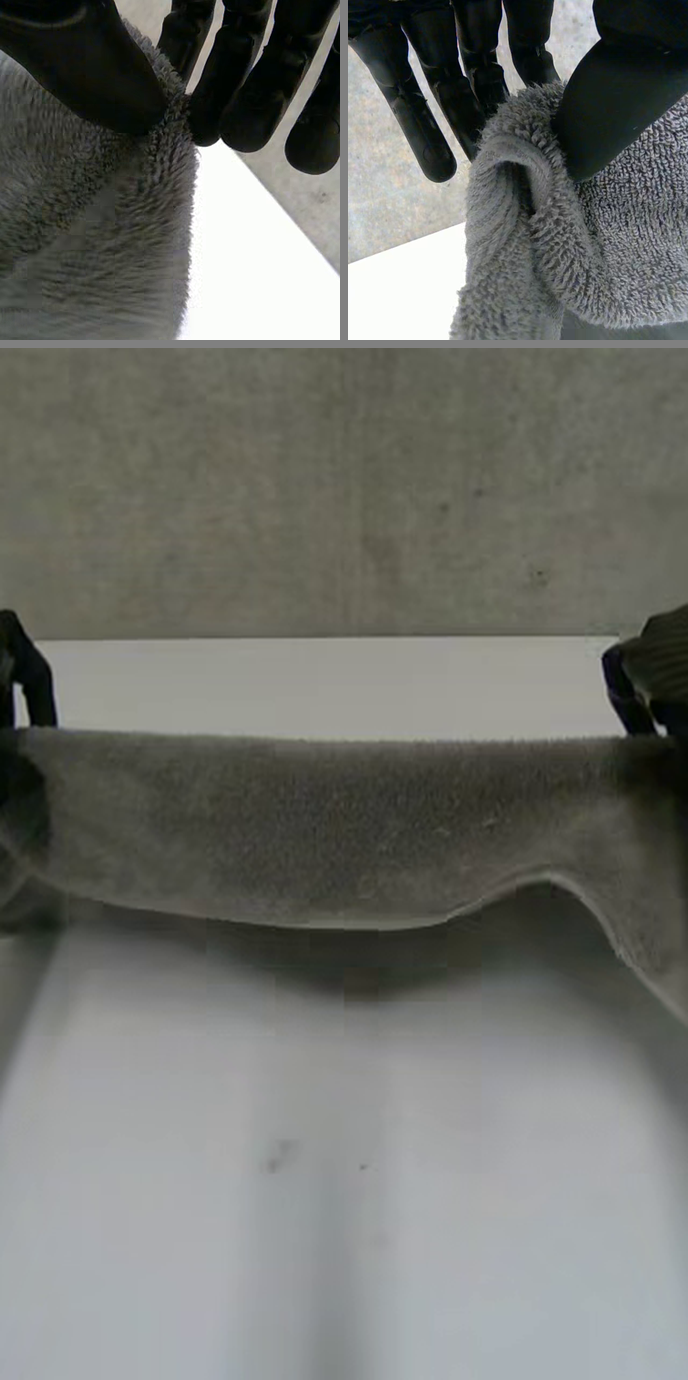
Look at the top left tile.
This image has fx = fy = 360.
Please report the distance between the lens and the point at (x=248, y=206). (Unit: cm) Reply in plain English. Measured from the camera, the point at (x=248, y=206) is 60.7 centimeters away.
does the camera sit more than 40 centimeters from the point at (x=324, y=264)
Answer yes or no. Yes.
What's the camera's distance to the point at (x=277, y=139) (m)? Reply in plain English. Measured from the camera, the point at (x=277, y=139) is 0.666 meters away.
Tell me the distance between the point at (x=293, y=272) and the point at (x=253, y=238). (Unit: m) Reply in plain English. As the crow flies, the point at (x=293, y=272) to the point at (x=253, y=238) is 0.081 meters.
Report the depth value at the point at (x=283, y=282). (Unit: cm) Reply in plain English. Relative to the camera, the point at (x=283, y=282) sits at a depth of 51.6 centimeters.
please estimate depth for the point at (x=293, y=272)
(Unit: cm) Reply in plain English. From where the picture was taken, the point at (x=293, y=272) is about 54.9 centimeters away.
